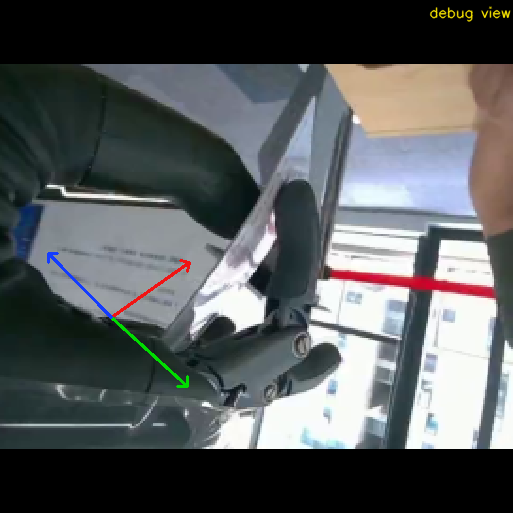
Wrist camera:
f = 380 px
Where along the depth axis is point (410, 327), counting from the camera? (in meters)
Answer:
around 3.15 m
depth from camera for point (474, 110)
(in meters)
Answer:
around 0.49 m
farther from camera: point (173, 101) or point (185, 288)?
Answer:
point (185, 288)
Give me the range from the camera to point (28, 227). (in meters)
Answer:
around 4.87 m
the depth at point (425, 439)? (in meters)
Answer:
around 3.03 m
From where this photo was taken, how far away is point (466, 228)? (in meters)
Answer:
around 3.12 m
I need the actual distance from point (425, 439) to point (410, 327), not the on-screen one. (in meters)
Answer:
around 0.93 m
